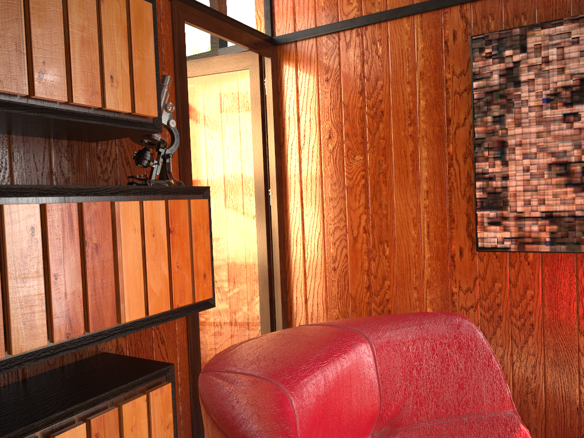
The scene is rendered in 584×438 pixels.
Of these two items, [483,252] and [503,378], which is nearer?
[503,378]

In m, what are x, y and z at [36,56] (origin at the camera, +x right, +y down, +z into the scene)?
(-0.55, -0.35, 1.09)

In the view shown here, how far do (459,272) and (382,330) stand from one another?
1.51 m

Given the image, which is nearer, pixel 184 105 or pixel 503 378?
pixel 503 378

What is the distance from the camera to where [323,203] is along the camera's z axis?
8.08 ft

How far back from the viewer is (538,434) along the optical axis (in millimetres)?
2029

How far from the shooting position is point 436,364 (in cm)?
77

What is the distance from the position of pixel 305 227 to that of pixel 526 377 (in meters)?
1.16

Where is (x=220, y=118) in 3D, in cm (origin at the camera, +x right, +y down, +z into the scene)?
(-37, -52, 263)

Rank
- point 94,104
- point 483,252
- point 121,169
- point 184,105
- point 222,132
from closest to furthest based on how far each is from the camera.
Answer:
point 94,104 < point 121,169 < point 184,105 < point 483,252 < point 222,132

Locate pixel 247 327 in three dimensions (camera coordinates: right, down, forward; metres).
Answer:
(-0.23, 0.56, 2.63)

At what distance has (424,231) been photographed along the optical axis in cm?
222

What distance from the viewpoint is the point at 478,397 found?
0.78 meters

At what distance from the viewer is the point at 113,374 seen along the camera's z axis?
139 centimetres

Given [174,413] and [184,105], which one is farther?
[184,105]

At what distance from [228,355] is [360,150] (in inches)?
71.5

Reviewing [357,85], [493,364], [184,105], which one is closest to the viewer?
[493,364]

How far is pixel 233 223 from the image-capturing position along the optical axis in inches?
104

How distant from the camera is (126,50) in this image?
1308 mm

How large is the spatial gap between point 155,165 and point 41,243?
52 centimetres

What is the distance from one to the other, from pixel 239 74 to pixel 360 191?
870 millimetres

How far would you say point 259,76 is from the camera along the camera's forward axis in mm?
2537

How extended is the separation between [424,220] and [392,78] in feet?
2.14
